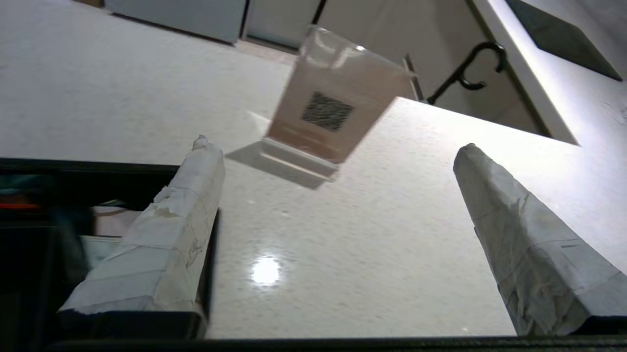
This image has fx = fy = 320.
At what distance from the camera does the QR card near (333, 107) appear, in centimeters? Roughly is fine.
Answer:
32 centimeters.
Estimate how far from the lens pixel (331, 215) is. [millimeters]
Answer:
360 millimeters.
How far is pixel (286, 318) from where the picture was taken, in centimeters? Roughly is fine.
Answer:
28 centimeters.
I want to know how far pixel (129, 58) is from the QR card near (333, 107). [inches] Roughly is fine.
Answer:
10 inches.
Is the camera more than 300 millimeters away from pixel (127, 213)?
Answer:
No.
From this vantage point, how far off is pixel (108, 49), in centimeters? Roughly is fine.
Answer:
36 centimeters.
